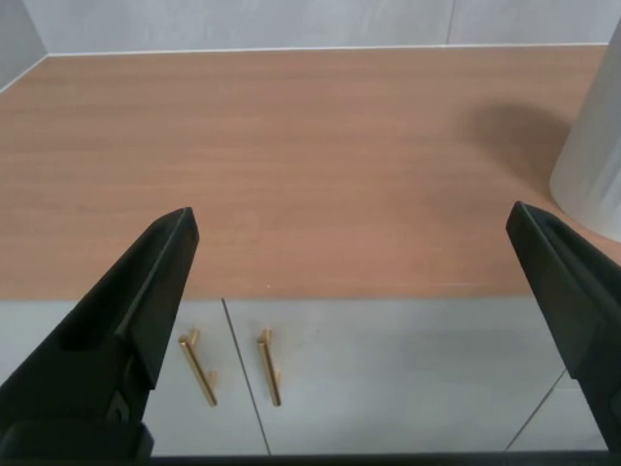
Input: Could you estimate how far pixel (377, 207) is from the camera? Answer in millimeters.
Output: It's 448mm away.
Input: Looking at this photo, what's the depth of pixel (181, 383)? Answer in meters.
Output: 0.518m or so.
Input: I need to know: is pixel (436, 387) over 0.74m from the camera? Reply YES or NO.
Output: NO
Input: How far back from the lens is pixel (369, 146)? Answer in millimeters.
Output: Estimated at 536mm.
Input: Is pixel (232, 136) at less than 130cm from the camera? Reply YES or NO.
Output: YES
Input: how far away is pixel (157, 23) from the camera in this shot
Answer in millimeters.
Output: It's 772mm away.
